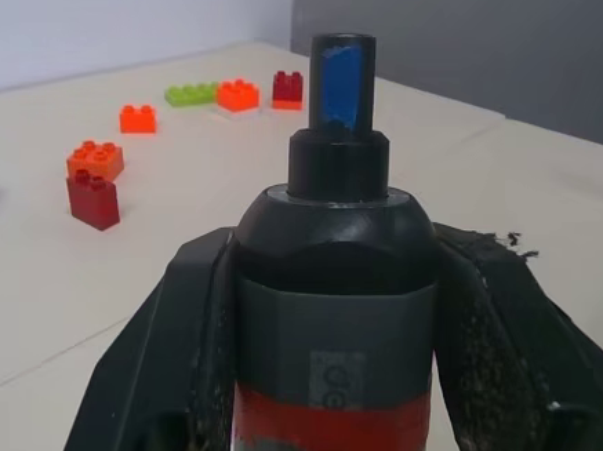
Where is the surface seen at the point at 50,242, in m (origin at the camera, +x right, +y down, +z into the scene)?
(-0.153, 0.010, 0.327)

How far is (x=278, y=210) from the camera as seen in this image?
0.275 ft

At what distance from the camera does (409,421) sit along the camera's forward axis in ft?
0.287

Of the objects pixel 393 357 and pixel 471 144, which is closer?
pixel 393 357

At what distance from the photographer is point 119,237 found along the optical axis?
33.5 cm

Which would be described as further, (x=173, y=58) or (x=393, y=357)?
(x=173, y=58)

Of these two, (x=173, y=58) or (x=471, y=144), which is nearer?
(x=471, y=144)

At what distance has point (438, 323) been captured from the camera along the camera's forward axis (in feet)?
0.290

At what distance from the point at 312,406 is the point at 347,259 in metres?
0.023

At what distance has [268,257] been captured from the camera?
81 millimetres

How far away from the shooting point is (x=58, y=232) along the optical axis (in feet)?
1.103

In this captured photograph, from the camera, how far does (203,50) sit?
2.431 feet

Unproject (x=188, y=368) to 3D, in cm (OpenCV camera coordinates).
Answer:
(-1.3, 1.7, 6.3)

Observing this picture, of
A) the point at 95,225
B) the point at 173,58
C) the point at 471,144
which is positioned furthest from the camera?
the point at 173,58

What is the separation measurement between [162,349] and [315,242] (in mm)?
26

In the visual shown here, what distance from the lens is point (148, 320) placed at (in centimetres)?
7.1

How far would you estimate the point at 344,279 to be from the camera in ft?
0.256

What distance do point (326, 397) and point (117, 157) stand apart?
0.356 m

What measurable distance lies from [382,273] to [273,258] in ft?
0.052

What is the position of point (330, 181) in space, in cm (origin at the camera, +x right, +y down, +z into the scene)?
(0.4, -0.7, 8.2)

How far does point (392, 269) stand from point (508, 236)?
0.316m

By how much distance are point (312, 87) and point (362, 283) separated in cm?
3.0

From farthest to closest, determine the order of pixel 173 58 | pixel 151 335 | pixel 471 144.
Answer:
pixel 173 58 → pixel 471 144 → pixel 151 335
